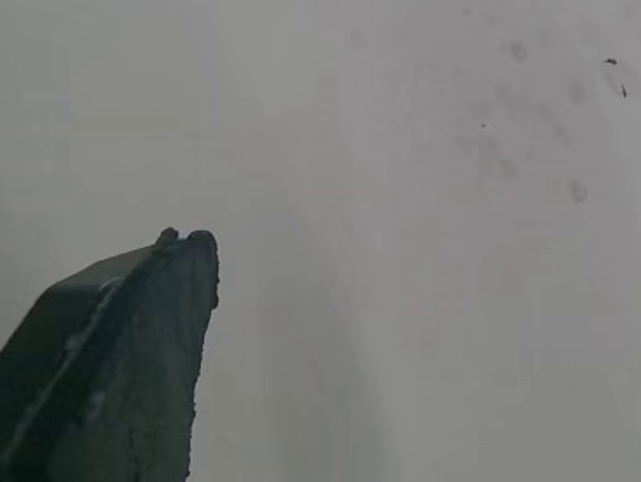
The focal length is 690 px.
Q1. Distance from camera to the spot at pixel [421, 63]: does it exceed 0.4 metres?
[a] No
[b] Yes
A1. [a] No

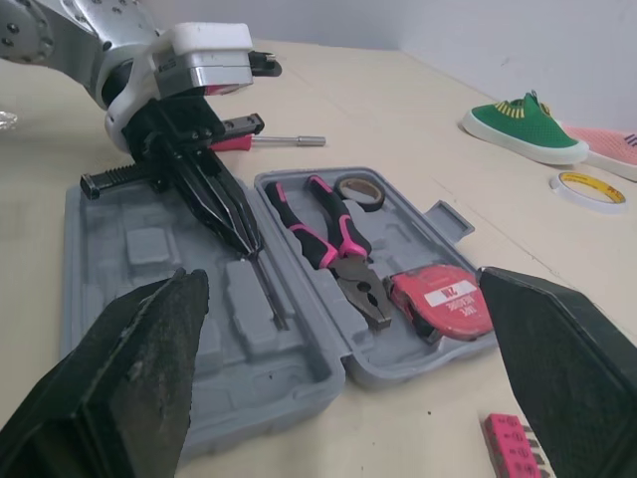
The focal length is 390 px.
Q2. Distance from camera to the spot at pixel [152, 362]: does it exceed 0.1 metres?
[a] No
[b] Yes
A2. [a] No

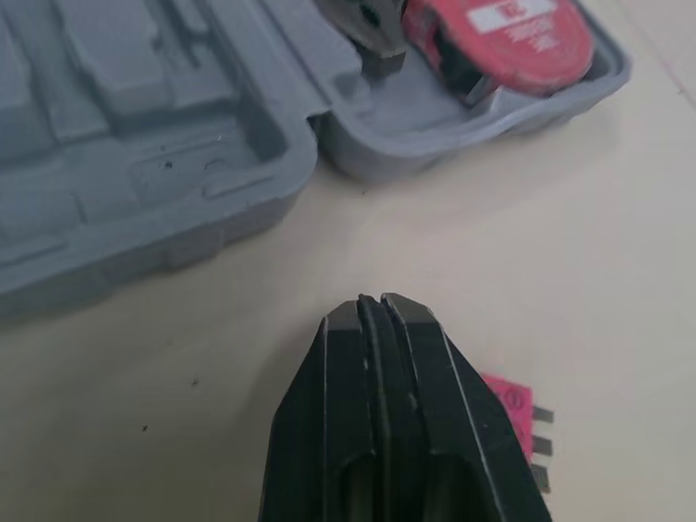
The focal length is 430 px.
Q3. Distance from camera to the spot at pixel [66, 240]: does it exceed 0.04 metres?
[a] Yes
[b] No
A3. [a] Yes

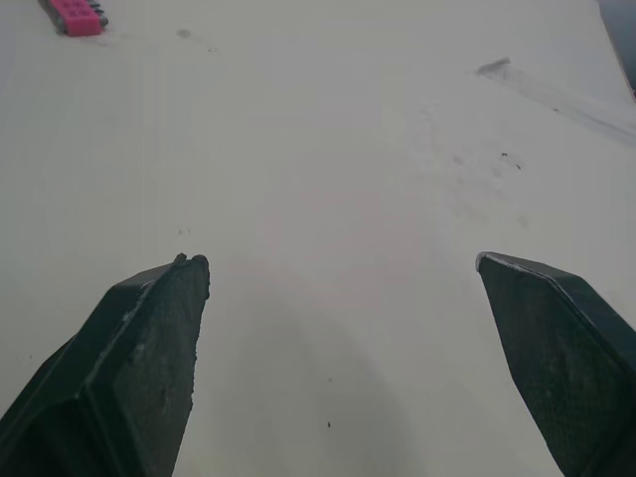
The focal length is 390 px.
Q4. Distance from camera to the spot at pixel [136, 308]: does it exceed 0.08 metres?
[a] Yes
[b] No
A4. [b] No

